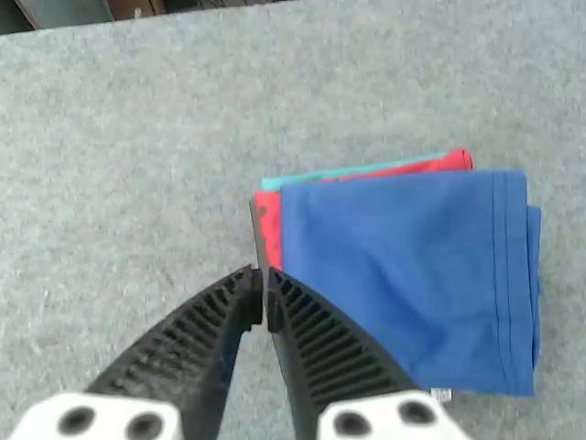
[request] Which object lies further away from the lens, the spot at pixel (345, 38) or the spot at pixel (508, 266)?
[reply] the spot at pixel (345, 38)
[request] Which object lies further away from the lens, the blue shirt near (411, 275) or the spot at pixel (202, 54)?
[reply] the spot at pixel (202, 54)
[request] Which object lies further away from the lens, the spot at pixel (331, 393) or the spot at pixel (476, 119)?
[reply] the spot at pixel (476, 119)
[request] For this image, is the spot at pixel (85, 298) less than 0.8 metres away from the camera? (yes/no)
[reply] yes
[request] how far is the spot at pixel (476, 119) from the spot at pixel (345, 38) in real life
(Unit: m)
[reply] ~0.144 metres
